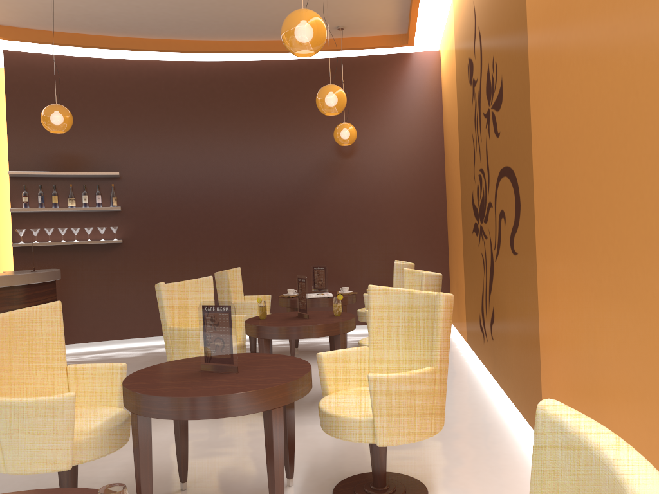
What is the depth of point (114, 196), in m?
7.339
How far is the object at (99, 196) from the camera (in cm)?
732.2
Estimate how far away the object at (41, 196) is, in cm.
706.0
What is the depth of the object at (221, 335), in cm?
269.6
